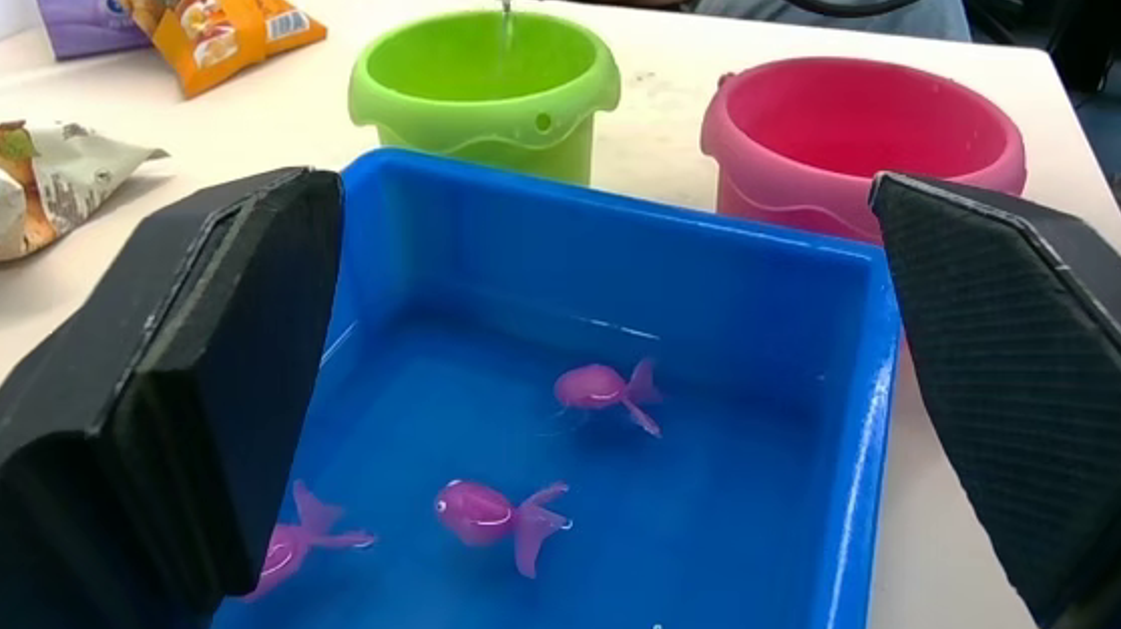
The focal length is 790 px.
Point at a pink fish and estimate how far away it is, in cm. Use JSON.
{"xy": [475, 509], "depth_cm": 24.1}
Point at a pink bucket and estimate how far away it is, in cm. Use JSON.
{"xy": [800, 135], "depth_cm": 37.4}
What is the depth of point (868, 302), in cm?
24.4
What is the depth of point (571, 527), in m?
0.249
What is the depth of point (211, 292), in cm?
6.4
